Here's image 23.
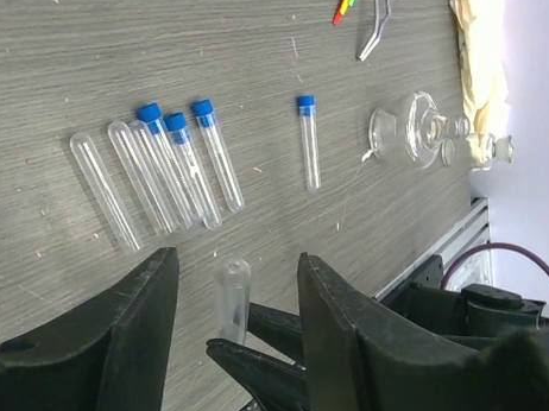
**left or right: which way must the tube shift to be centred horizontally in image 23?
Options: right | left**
right

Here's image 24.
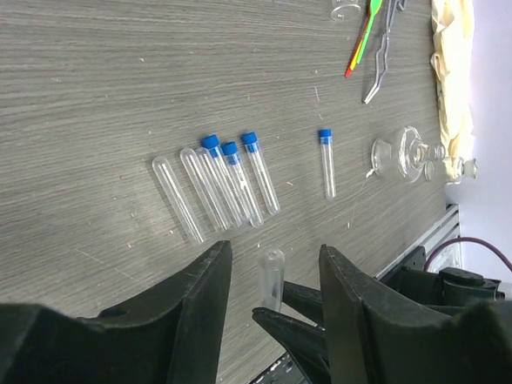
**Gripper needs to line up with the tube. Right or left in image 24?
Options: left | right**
left

